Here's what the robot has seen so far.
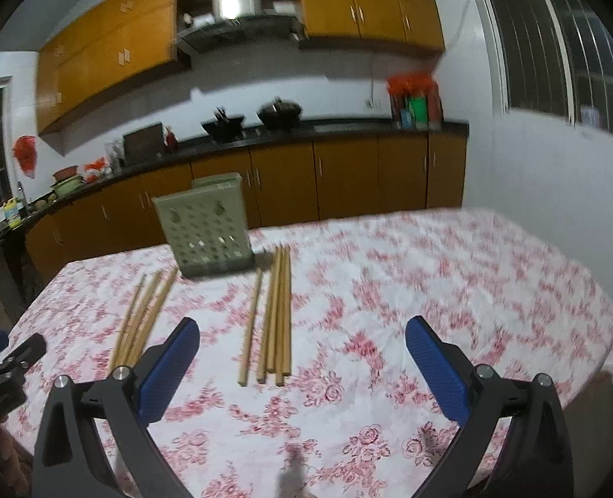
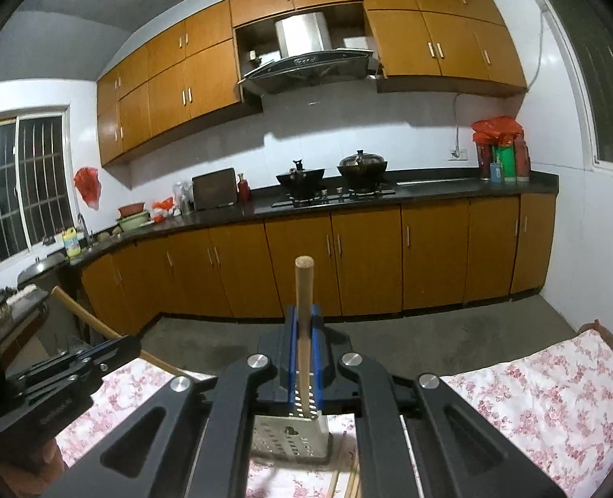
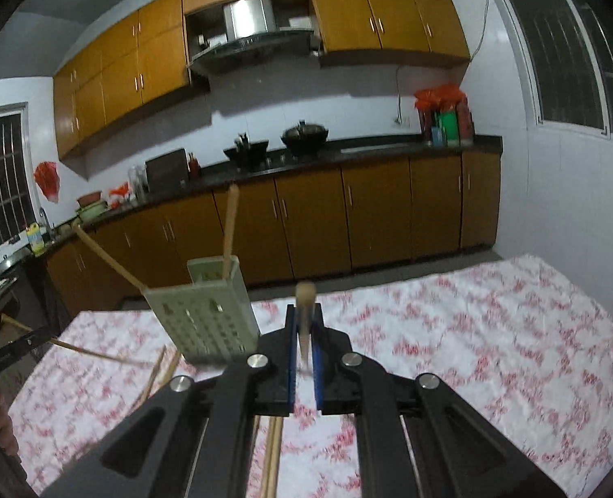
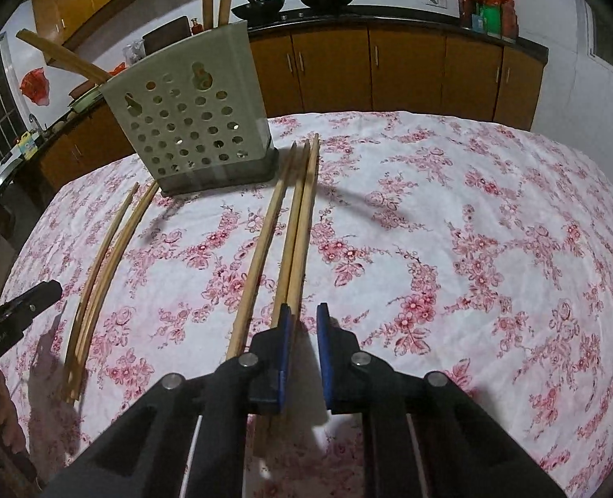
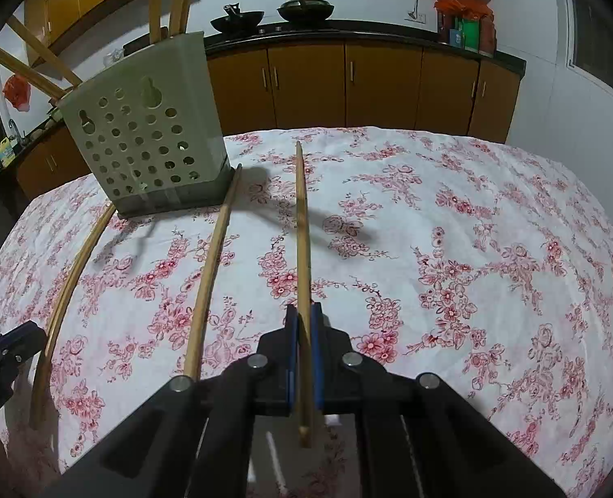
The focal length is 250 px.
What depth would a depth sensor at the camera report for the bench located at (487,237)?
6.5 in
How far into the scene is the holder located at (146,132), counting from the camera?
5.7 in
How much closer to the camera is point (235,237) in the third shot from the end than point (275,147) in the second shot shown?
11.3 in
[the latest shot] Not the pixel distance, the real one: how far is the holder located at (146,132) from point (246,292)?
5.6 in
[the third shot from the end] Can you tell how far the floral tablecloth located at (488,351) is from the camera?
10.0 in
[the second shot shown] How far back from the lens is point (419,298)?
55.0 in
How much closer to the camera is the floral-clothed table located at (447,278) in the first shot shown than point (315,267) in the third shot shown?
50.3 in
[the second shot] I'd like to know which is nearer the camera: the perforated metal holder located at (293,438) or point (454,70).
The perforated metal holder located at (293,438)
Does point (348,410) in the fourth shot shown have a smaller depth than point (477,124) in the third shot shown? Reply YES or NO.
YES
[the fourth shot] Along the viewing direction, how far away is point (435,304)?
5.1 in
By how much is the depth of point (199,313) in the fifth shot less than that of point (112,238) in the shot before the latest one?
3.0 in
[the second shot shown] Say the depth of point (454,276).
51.4 in
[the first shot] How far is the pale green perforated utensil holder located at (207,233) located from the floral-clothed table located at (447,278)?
14.3 in
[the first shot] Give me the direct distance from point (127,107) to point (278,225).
69.9 in
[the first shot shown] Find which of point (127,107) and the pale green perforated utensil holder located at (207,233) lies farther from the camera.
Point (127,107)
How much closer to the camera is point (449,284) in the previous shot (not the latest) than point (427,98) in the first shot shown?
57.3 in
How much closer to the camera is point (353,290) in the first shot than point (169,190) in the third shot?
50.7 in
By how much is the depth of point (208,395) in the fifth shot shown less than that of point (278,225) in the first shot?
61.7 in
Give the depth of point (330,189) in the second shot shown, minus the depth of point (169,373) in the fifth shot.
56.3 in
